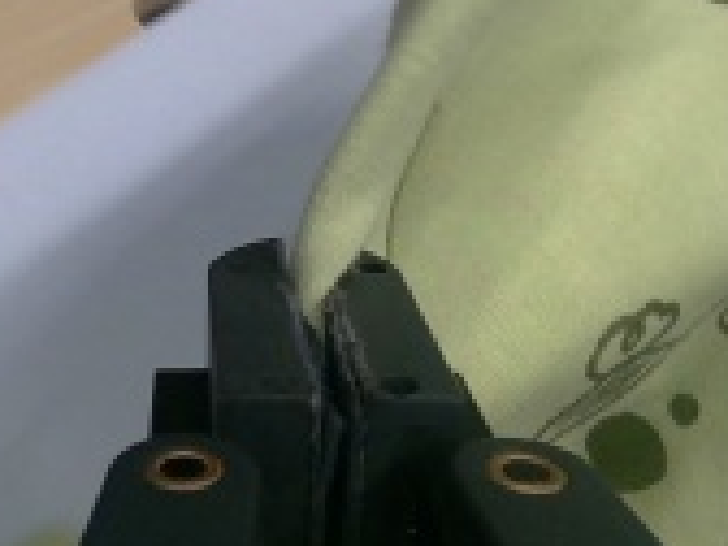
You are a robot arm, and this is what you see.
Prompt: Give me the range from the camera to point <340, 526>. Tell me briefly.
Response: 8.5 centimeters.

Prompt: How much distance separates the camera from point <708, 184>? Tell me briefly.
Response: It's roughly 15.0 centimeters from the lens.

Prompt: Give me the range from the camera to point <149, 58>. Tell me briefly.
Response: Roughly 36.9 centimeters from the viewpoint.

